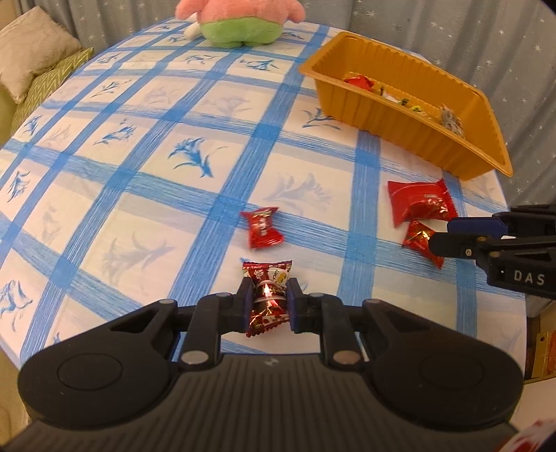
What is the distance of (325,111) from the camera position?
0.296 m

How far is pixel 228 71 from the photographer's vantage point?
35.5cm

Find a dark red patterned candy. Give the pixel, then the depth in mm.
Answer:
[267, 296], 146 mm

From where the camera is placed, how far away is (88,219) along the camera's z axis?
0.204m

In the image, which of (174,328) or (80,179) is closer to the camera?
(174,328)

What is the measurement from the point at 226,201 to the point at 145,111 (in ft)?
0.634

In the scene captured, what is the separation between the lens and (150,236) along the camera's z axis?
0.201m

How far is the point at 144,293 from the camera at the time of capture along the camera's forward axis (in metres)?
0.175

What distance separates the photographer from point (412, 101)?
13.70 inches

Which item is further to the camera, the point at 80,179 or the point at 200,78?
the point at 200,78

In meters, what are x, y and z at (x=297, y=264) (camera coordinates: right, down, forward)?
(0.020, 0.034, 0.197)

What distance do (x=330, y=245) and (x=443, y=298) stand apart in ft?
0.378

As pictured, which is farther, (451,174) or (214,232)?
(451,174)

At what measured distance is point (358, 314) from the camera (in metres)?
0.090

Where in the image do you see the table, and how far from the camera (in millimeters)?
(139, 174), 237 millimeters

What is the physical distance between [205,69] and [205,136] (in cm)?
17.6

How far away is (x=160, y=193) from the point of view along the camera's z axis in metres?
0.226

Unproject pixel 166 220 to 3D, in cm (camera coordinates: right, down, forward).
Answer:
(-9.0, 0.0, 21.0)

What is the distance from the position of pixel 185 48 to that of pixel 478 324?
0.619 metres
